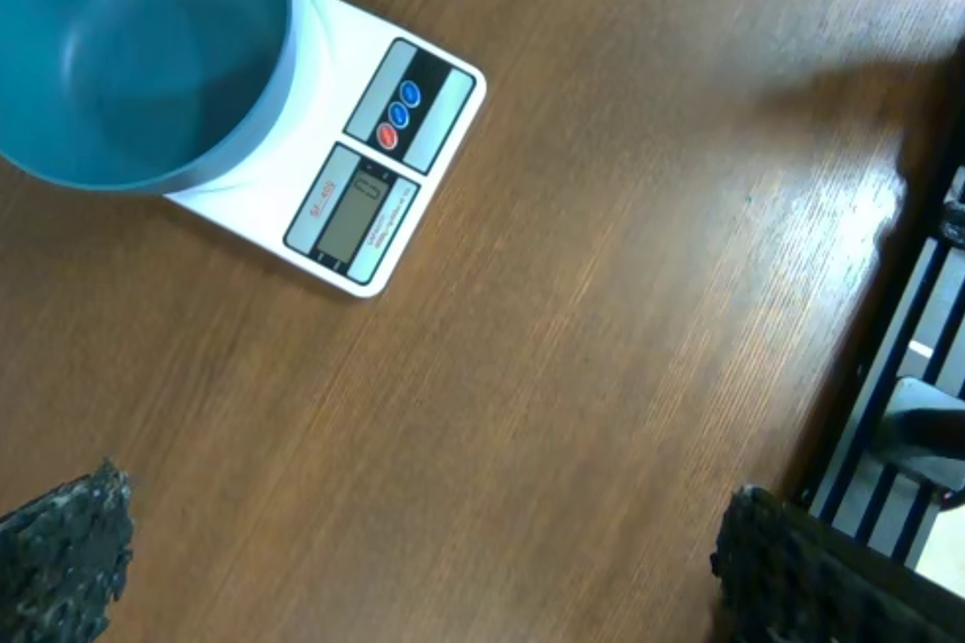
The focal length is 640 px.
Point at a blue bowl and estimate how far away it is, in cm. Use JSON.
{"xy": [122, 46], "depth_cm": 36.3}
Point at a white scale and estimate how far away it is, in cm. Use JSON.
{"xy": [322, 198], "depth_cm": 36.6}
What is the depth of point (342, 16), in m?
0.38
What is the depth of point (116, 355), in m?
0.38
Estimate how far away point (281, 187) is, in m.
0.36
